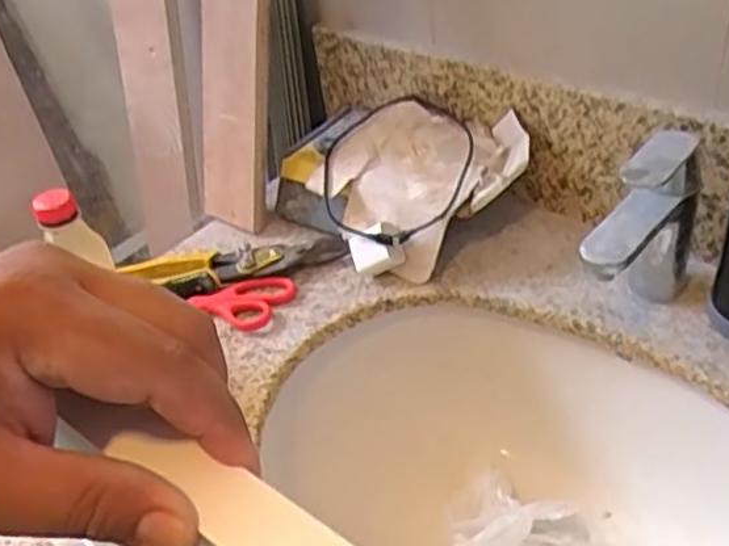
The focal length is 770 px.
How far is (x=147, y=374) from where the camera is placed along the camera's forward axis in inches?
8.55

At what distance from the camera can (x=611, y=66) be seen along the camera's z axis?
74.4 centimetres

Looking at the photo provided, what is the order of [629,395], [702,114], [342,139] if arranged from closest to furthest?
[702,114] → [629,395] → [342,139]

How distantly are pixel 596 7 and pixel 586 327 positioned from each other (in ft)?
1.006

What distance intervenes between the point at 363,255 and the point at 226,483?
520mm

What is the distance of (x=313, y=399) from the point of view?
2.507 ft

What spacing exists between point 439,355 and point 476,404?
2.46 inches

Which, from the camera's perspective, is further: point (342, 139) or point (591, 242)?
point (342, 139)

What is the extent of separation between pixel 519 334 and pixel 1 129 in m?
0.781

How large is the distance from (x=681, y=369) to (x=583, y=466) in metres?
0.159

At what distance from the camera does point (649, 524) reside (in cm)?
71.1

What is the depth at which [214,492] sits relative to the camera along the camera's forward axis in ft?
0.761

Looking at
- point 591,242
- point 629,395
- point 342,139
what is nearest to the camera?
point 591,242

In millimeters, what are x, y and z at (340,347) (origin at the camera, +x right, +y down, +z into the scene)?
(-23, 73, 756)

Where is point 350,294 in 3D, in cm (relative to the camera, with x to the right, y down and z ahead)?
(-1.4, 2.1, 75.4)

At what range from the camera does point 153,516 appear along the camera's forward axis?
0.717 ft

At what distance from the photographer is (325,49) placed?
900 millimetres

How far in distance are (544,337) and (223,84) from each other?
0.422 m

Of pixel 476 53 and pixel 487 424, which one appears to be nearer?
pixel 487 424

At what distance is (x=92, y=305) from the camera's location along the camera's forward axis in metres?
0.220

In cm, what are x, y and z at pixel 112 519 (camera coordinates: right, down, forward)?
(-6.9, 6.8, 21.7)

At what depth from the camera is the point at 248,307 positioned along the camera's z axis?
750 millimetres

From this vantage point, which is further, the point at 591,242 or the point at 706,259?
the point at 706,259
